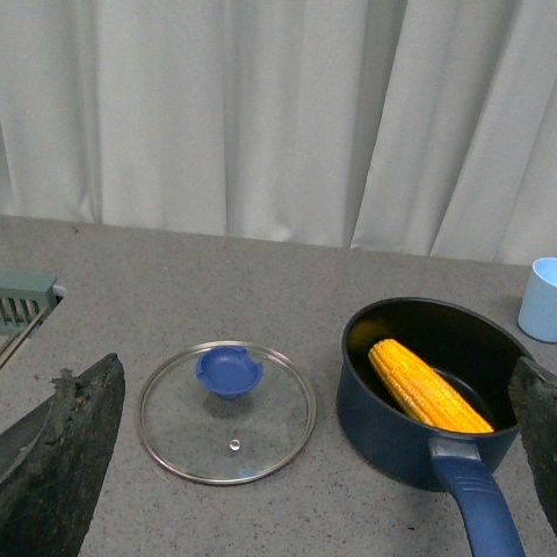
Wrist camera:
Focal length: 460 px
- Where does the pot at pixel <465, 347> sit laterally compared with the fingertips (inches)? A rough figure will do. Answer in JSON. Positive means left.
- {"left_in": -7}
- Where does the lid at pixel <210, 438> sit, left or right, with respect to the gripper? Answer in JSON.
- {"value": "left"}
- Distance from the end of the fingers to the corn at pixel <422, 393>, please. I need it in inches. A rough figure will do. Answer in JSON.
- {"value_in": 13}
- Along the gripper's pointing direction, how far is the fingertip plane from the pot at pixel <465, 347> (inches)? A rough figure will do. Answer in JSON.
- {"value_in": 11}
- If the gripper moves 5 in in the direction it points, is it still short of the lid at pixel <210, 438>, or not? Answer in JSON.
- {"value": true}
